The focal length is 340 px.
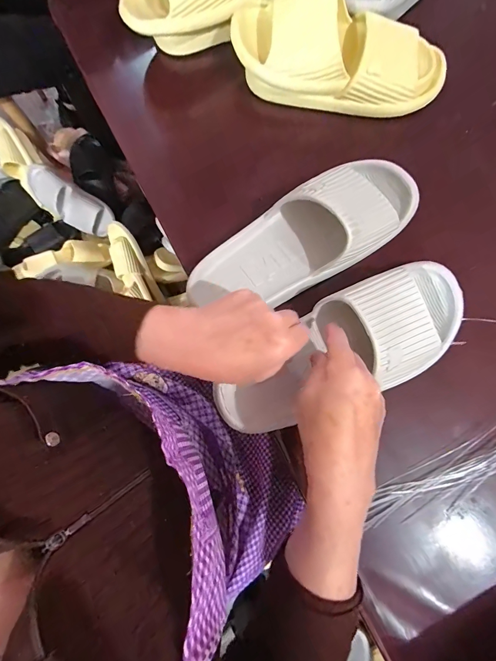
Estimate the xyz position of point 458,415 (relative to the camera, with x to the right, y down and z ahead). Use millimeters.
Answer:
(229, 92, 369)

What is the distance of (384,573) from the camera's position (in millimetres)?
370

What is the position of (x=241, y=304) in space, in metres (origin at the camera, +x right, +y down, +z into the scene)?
(-0.005, -0.022, 0.288)

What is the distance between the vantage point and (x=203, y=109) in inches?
20.65

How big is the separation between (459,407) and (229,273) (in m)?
0.293

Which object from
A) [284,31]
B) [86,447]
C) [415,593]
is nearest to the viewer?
[86,447]

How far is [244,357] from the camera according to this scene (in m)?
0.276

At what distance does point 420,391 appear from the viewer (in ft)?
1.239

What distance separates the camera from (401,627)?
1.095 feet

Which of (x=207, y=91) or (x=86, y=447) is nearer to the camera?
(x=86, y=447)

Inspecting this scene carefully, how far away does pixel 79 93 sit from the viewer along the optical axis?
48.95 inches

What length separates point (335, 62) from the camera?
398mm

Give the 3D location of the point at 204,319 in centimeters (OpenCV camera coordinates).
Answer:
(-3.6, -0.9, 28.4)

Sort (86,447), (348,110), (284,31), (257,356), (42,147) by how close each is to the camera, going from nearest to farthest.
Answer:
(86,447), (257,356), (284,31), (348,110), (42,147)

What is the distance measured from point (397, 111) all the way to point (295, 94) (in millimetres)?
134

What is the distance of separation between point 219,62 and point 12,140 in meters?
0.823

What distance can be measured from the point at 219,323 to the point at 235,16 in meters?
0.397

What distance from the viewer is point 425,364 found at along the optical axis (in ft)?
1.184

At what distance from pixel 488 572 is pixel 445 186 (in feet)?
1.472

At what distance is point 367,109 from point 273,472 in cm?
51.9

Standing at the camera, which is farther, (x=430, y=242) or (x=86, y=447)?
(x=430, y=242)

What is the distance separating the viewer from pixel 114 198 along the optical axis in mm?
1124

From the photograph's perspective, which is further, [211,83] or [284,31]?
[211,83]
